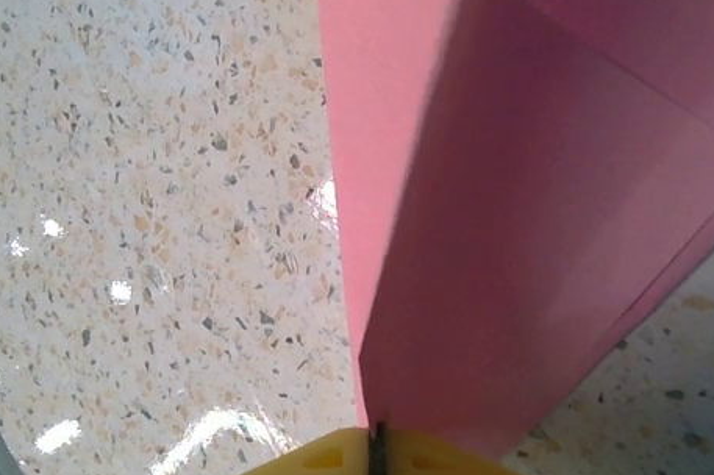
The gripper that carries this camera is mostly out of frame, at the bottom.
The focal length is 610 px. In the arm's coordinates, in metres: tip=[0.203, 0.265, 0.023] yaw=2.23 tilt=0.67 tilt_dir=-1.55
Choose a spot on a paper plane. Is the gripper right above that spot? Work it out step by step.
Paper plane: at (555, 167)
Where the gripper would land: (428, 428)
Offset right in the picture ≈ 0.021 m
Offset up in the picture ≈ 0.044 m
Picture right, in the arm's axes = (cos(yaw), sin(yaw)) = (cos(2.23), sin(2.23)) = (-0.612, 0.790)
Picture up, in the arm's axes = (-sin(yaw), cos(yaw)) = (-0.790, -0.612)
Move = offset right * picture right + offset up * picture up = 0.021 * (-0.612, 0.790) + 0.044 * (-0.790, -0.612) = (-0.048, -0.010) m
New position = tip + move = (0.203, 0.265) + (-0.048, -0.010) = (0.155, 0.255) m
Distance to move = sqrt((-0.048)^2 + (-0.010)^2) = 0.049 m
Lined up (within 0.02 m)? 0.049 >= 0.02, so no
